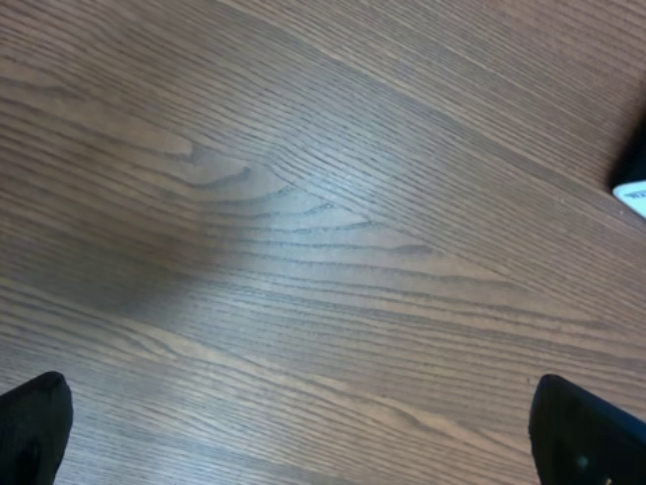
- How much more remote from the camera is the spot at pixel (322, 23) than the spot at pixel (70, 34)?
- 4.0cm
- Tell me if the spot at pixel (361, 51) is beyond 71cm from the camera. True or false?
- false
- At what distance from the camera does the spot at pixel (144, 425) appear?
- 29.3cm
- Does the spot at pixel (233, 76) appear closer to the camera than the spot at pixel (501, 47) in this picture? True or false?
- true
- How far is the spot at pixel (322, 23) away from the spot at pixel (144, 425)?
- 29.8cm
